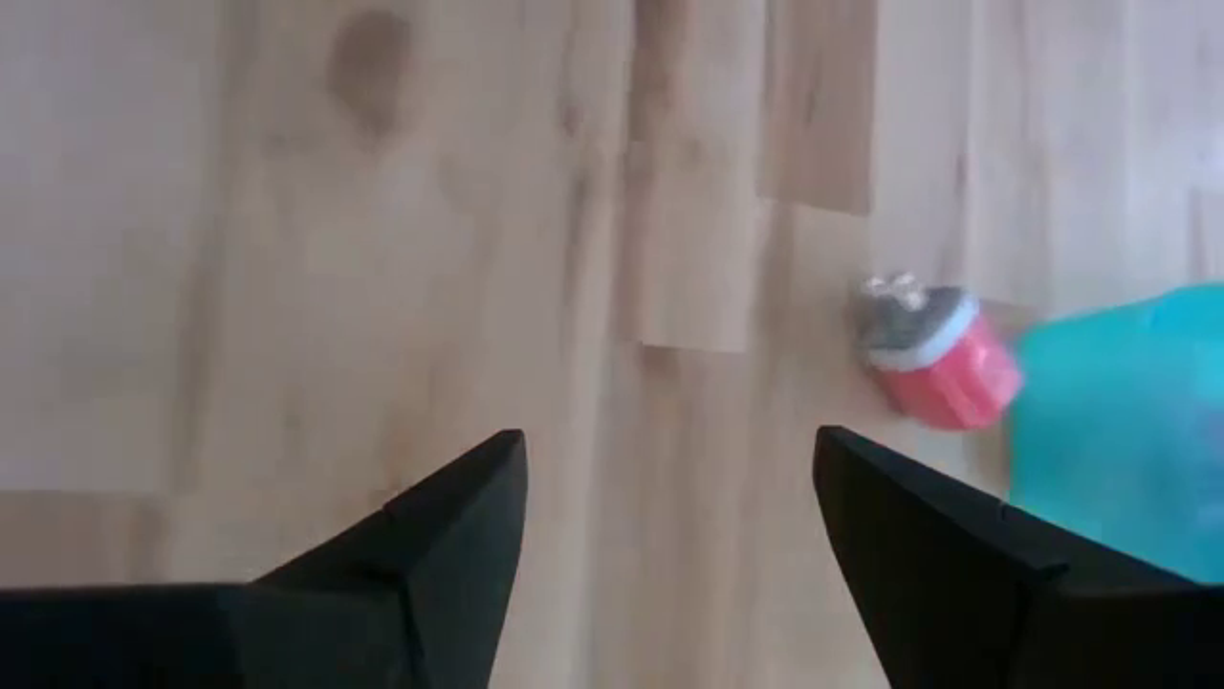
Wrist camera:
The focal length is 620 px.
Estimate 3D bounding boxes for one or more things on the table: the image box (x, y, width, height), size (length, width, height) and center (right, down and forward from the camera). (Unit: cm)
red can: [863, 274, 160, 157], [4.6, 2.7, 3.1], [9.3, 0.4, 18.3] cm

